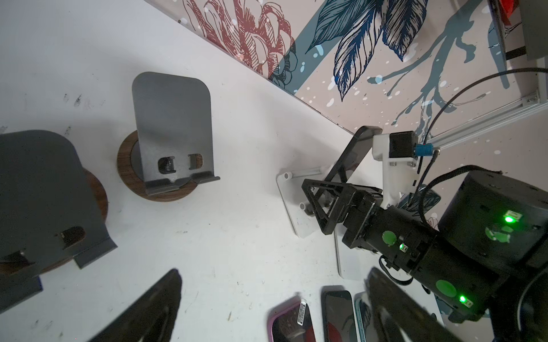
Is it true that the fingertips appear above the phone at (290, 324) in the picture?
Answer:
Yes.
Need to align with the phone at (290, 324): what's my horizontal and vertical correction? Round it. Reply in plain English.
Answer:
Go 0.02 metres right and 0.20 metres down.
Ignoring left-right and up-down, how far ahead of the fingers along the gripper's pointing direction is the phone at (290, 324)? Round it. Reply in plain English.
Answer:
Approximately 0.08 metres.
